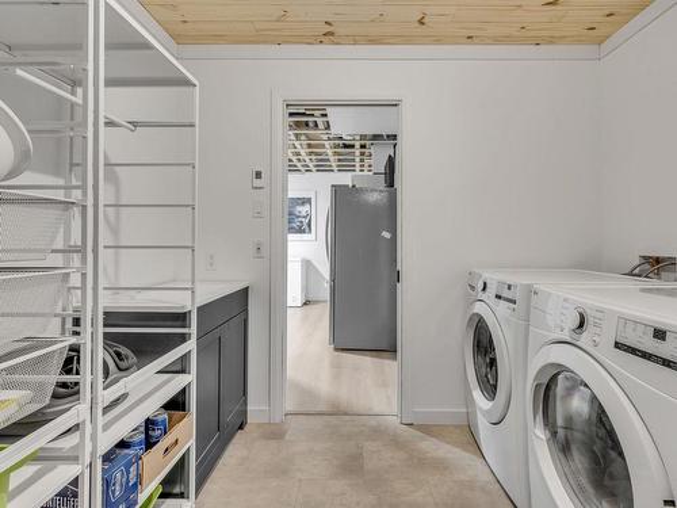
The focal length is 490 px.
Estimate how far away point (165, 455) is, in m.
1.62
